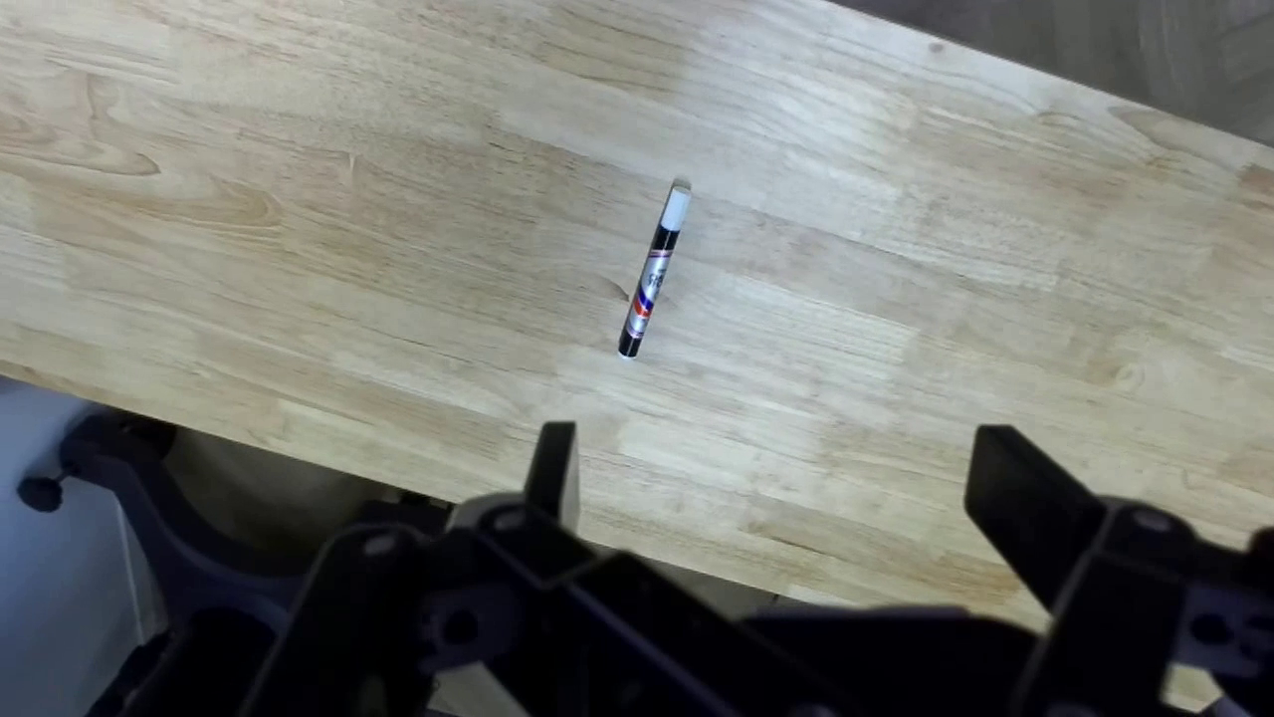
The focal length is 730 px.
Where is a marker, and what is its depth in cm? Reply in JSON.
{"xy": [652, 279], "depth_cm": 54.7}
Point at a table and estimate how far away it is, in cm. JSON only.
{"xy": [328, 250], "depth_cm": 58.1}
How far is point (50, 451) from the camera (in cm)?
139.9
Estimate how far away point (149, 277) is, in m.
0.62
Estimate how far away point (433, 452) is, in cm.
68.9
